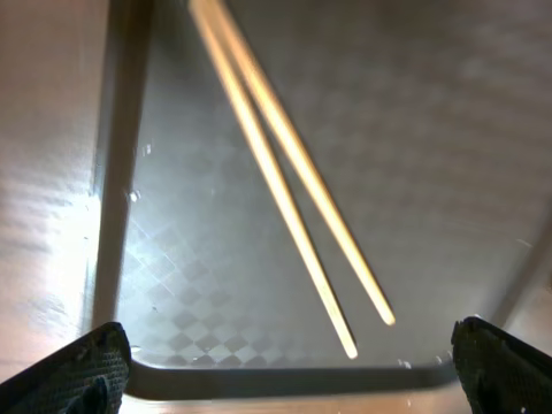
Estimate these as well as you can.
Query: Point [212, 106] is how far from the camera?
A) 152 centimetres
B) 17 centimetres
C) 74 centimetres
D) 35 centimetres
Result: B
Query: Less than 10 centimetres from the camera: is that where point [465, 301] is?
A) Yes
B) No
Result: B
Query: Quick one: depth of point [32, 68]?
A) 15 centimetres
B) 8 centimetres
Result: A
